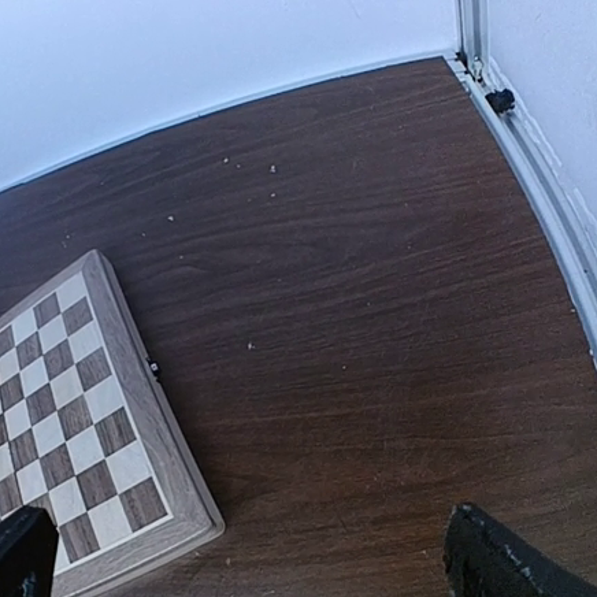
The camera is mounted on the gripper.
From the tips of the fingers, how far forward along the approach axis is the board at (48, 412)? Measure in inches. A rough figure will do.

9

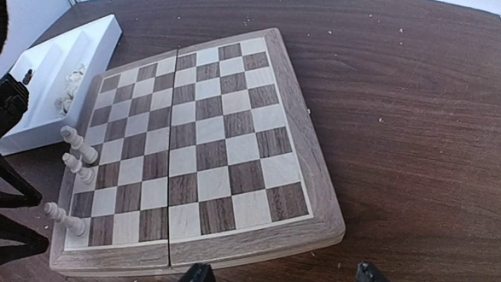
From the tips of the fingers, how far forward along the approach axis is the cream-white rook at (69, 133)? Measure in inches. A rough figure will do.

6

